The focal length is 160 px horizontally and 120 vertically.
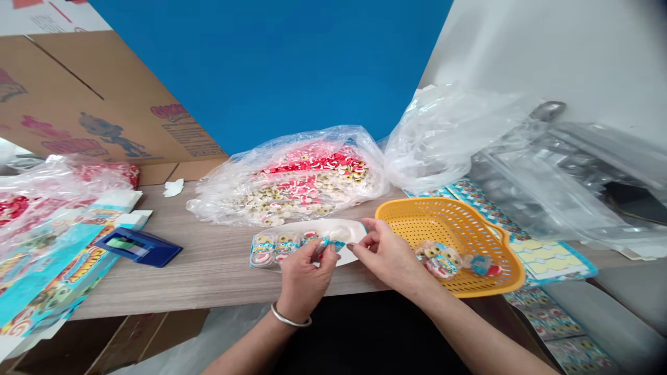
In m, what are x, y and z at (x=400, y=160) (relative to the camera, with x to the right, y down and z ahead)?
(0.159, -0.078, 0.356)

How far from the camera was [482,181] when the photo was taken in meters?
0.49

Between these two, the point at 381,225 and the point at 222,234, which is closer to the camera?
the point at 381,225

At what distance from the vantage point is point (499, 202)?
17.97 inches

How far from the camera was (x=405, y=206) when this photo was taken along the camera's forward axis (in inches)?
16.42

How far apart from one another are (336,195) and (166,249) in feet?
1.51

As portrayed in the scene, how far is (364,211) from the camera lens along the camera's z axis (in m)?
0.47

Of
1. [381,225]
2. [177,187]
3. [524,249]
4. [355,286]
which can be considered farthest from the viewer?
[177,187]

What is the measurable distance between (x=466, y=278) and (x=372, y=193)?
0.962ft

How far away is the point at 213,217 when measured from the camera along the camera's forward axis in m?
0.43

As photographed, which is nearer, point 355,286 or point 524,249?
point 355,286

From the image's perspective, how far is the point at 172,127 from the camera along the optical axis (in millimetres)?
520

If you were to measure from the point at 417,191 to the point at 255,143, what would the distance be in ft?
1.72

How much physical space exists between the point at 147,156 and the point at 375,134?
2.704ft

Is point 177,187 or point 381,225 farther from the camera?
point 177,187

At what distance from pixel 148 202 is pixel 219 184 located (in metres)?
0.30

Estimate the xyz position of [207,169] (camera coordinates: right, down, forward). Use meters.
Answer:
(-0.471, -0.091, 0.635)

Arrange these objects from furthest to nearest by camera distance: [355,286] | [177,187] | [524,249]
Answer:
1. [177,187]
2. [524,249]
3. [355,286]

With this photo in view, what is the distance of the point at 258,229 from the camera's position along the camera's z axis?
1.455 ft

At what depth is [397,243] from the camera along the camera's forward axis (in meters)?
0.23

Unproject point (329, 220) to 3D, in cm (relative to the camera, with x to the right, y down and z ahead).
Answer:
(0.2, 11.8, 42.6)

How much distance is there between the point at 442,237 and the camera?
40.9cm

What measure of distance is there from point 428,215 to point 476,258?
0.14 m
